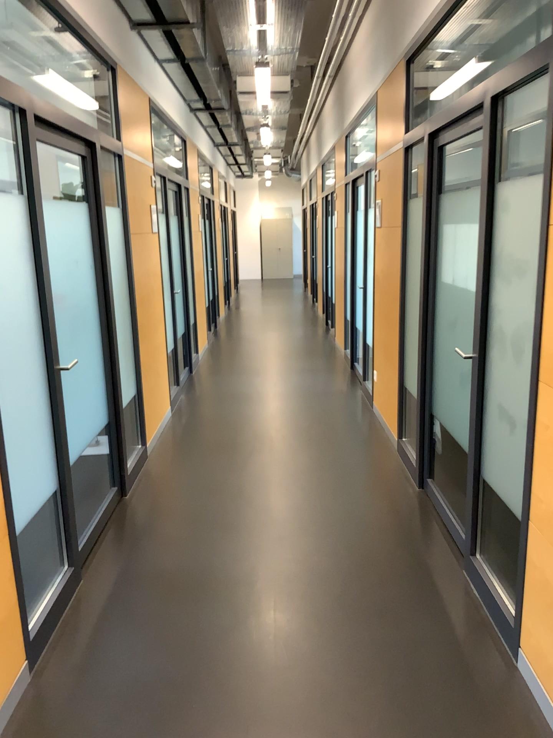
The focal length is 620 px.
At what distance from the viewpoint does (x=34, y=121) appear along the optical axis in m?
2.56

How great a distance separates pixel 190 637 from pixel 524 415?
1.55 metres

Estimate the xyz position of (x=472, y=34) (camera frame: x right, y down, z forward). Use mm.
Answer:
(1312, -2170, 4098)

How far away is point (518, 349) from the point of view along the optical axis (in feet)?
7.50

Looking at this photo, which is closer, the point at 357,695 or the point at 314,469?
the point at 357,695

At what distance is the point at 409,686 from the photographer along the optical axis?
85.0 inches

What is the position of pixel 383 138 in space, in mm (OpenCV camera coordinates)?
(798, -1646, 4559)

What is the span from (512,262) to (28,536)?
6.85 ft

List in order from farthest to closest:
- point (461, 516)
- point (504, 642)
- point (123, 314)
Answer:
1. point (123, 314)
2. point (461, 516)
3. point (504, 642)

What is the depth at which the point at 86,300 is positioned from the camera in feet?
10.4

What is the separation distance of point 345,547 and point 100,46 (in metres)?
3.13

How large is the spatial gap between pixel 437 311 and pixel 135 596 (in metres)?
2.08

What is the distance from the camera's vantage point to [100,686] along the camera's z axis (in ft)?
7.23

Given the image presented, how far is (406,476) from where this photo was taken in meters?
3.93

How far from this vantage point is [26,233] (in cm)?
231

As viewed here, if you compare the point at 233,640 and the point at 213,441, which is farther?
the point at 213,441

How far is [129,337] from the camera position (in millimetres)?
3969

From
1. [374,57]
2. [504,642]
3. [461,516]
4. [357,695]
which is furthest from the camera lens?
[374,57]

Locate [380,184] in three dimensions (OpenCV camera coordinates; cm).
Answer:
(78, -130, 456)

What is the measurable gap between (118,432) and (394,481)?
1.73 meters

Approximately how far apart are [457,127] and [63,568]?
2657 mm

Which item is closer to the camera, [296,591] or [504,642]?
[504,642]

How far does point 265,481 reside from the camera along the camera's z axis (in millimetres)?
3938
